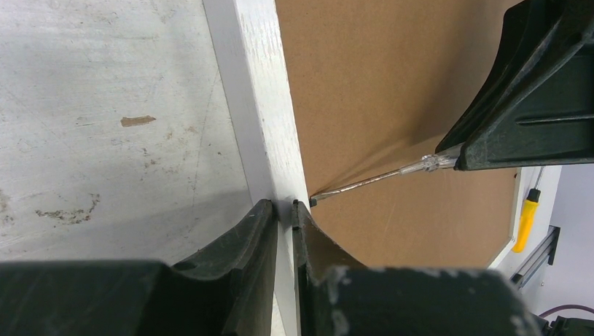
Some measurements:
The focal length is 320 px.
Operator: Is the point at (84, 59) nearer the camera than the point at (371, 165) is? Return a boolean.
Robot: True
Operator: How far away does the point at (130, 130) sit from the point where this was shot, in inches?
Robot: 4.8 in
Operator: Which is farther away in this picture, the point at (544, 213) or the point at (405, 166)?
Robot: The point at (544, 213)
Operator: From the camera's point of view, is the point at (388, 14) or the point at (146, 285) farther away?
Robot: The point at (388, 14)
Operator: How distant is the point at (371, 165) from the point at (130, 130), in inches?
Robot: 5.5 in
